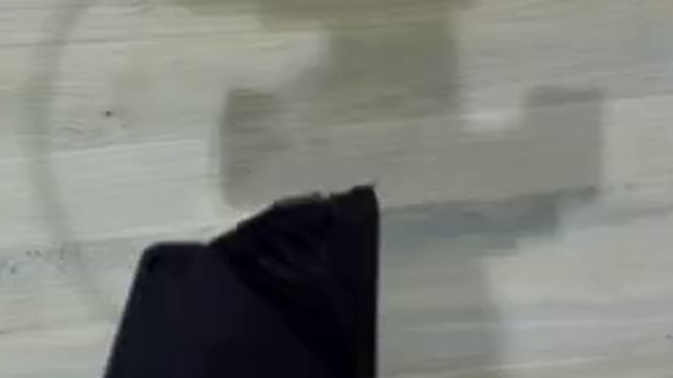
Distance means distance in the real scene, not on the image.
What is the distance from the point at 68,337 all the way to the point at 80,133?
0.106m

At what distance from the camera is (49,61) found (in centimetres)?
41.9

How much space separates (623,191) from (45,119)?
29.9cm

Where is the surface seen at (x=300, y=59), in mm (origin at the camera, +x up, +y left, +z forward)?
(66, 18, 424)

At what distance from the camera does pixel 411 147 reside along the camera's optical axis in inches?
17.12

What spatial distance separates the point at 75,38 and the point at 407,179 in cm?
17.9

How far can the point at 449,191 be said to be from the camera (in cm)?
44.0

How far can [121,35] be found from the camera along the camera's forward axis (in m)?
0.418

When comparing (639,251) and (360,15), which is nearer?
(360,15)

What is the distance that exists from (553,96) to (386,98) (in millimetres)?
88

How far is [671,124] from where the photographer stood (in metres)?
0.439

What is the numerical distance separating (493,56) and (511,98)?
0.078 feet

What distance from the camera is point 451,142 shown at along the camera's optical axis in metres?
0.436

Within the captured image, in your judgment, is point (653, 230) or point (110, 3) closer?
point (110, 3)

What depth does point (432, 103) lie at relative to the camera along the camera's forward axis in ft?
1.415

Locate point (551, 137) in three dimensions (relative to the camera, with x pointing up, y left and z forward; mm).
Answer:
(27, -113, 438)

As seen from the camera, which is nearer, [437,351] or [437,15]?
[437,15]

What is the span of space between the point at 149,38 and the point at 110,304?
0.138m

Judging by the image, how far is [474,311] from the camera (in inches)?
17.83

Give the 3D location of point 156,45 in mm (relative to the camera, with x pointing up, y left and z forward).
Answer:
(71, 88, 419)

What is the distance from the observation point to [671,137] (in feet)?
1.446
